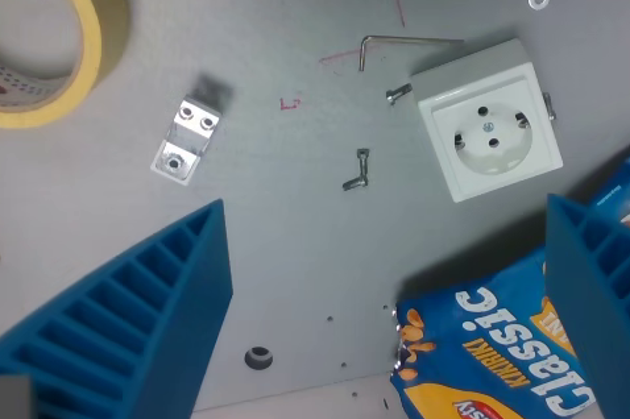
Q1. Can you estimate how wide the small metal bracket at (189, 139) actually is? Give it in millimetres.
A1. 22 millimetres

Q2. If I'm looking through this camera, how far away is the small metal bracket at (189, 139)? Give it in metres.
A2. 0.436 metres

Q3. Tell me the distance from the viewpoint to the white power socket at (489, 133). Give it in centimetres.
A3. 42.9 centimetres

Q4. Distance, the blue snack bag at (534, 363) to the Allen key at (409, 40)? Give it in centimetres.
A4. 20.7 centimetres

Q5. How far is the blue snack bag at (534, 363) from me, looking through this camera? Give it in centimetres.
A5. 48.0 centimetres

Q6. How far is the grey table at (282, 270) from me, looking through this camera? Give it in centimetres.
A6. 49.9 centimetres

